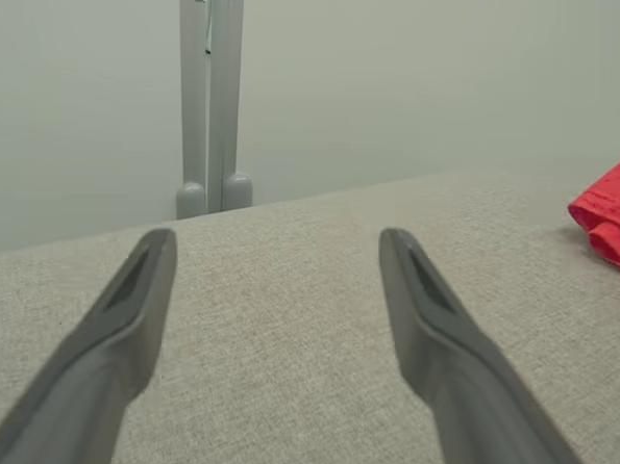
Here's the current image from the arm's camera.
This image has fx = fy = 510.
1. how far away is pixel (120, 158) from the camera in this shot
23.6 inches.
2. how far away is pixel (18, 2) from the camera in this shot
18.2 inches.
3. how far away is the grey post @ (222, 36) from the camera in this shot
23.5 inches.
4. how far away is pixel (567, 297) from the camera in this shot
11.3 inches.
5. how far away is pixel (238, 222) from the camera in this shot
13.2 inches.
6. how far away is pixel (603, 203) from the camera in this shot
13.1 inches.
